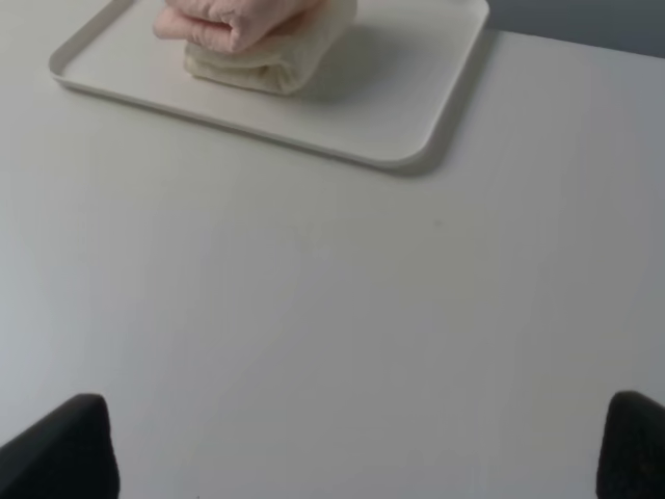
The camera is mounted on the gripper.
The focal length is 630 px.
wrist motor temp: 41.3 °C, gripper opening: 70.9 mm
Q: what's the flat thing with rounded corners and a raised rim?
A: a white tray
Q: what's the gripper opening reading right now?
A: the gripper opening reads 70.9 mm.
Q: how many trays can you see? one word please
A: one
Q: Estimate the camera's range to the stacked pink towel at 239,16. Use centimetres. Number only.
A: 51.4
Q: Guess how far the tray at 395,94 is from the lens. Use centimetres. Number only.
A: 57.6
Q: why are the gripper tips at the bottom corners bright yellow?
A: they aren't yellow, the gripper tips are black.
